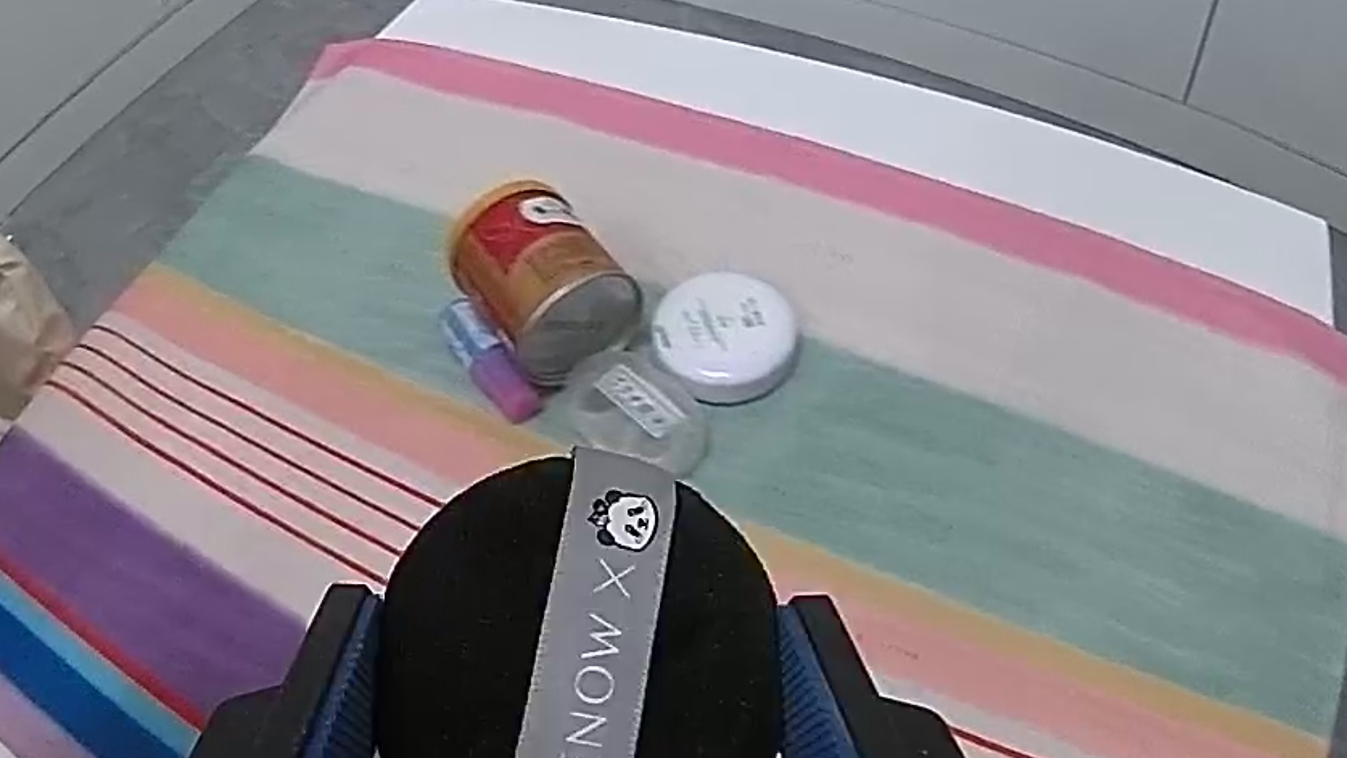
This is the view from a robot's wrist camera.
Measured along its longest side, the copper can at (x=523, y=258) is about 8 centimeters.
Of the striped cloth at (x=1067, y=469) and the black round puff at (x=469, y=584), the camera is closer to the black round puff.
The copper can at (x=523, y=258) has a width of 5 centimeters.
